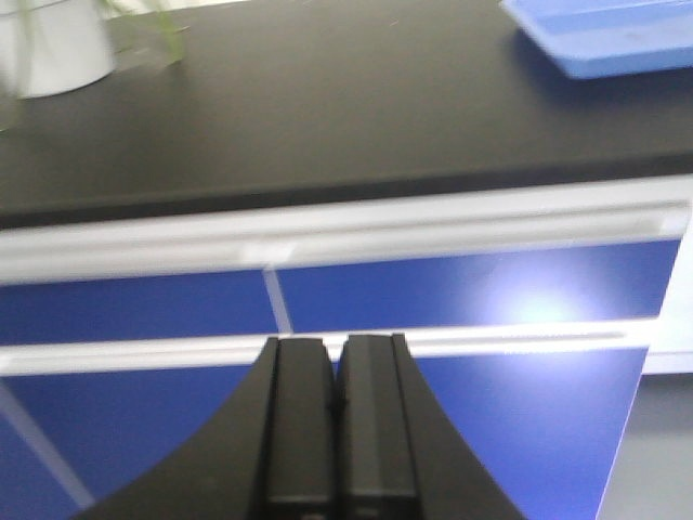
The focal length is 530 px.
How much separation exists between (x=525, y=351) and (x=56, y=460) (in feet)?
2.092

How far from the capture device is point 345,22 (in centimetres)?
82.2

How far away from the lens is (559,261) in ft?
1.646

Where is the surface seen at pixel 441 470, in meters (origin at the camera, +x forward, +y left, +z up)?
(0.075, -0.015, -0.033)

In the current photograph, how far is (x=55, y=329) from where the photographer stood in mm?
603

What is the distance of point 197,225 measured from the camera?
495 millimetres

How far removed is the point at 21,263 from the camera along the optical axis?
0.536 meters

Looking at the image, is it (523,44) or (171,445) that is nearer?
(523,44)

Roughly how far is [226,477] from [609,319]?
0.558 meters

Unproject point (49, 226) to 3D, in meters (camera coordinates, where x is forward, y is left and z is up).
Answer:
(0.501, 0.270, 0.011)

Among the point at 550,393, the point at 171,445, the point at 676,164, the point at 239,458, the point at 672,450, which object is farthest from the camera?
the point at 672,450

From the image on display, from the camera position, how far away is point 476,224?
0.483 meters

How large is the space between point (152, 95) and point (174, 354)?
0.318m

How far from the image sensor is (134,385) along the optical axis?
0.645 meters

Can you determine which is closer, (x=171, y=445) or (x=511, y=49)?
(x=511, y=49)

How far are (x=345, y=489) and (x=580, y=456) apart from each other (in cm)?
71.6

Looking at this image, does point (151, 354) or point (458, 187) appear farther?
point (151, 354)

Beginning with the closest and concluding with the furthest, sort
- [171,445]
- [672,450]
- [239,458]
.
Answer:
[239,458] < [171,445] < [672,450]

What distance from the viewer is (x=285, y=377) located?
4.11 inches

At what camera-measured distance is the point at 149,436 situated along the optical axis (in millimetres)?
715

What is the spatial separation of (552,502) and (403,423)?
788 millimetres

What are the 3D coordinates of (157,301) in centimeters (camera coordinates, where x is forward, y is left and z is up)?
(57.1, 19.2, -6.8)

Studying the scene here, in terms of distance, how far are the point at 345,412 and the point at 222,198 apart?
38.6 cm
